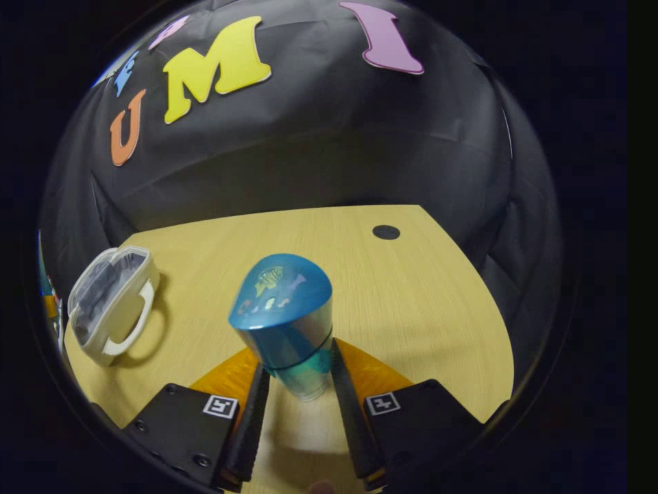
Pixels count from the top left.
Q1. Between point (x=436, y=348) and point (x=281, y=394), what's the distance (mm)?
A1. The straight-line distance between point (x=436, y=348) and point (x=281, y=394) is 180 mm.

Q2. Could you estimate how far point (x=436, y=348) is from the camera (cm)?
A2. Point (x=436, y=348) is at a depth of 21.4 cm.

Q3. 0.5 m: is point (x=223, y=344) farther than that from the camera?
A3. No.

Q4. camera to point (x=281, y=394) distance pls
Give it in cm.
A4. From the lens, point (x=281, y=394) is about 17.4 cm away.

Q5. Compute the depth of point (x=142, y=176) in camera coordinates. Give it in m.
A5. From the lens, point (x=142, y=176) is about 0.524 m away.

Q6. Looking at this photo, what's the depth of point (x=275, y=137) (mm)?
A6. The z-distance from the camera to point (x=275, y=137) is 486 mm.

